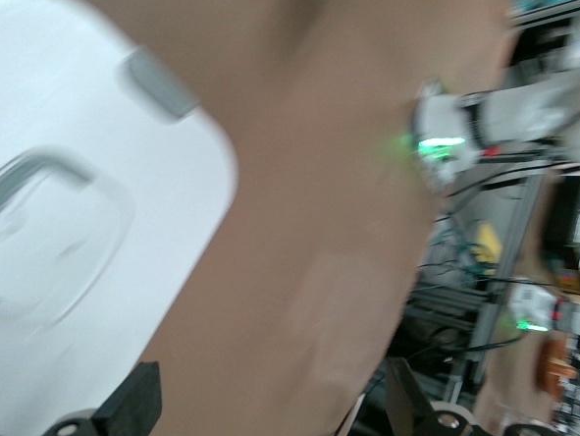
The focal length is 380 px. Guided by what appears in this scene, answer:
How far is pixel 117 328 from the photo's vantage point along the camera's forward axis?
0.32 m

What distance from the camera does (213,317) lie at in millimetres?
552

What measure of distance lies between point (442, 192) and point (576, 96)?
1.193 ft

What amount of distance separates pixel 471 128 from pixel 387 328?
1.562 feet

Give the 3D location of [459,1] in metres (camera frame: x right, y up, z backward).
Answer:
(0.436, 0.556, -0.964)

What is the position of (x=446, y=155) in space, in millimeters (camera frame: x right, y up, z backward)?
(369, 147, -889)

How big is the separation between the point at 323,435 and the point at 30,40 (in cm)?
75.2

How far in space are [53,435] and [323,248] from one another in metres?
0.60

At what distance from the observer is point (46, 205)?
0.28m

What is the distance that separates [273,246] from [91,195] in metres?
0.34

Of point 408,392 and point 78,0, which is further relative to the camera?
point 78,0

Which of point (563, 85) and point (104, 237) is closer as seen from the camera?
point (104, 237)

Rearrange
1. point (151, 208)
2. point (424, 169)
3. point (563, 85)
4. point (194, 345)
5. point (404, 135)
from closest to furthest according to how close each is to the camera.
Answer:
point (151, 208), point (194, 345), point (563, 85), point (404, 135), point (424, 169)

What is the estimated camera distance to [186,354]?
1.735ft

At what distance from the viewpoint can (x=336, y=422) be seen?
0.75 m

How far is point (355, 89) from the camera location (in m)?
0.72

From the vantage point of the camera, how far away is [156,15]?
0.46 meters

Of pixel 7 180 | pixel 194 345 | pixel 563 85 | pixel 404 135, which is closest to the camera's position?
pixel 7 180

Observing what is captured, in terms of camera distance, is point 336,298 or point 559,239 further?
point 559,239

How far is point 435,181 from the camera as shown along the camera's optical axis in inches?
36.96

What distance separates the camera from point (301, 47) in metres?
0.62

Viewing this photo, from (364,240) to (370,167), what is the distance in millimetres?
147

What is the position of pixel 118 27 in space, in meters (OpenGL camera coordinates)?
(-0.190, 0.210, -0.425)
